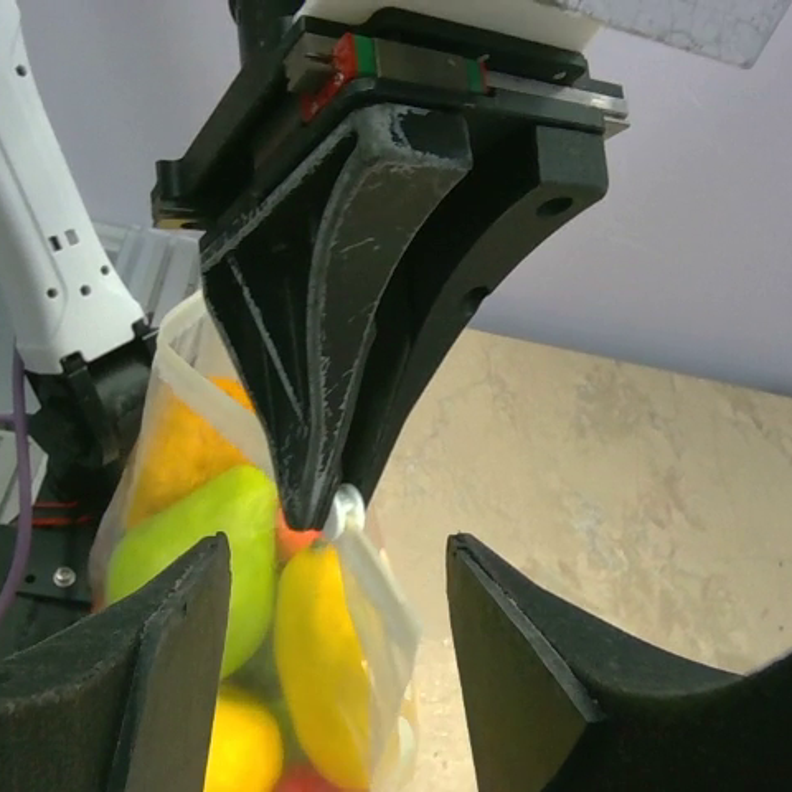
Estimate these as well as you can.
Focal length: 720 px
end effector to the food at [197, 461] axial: 0.087 m
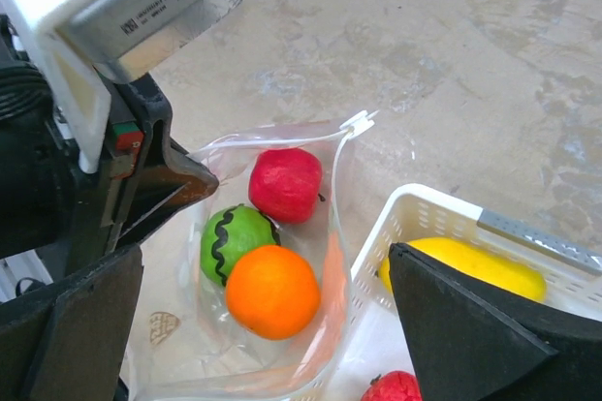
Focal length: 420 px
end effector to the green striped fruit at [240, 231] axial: 0.143 m
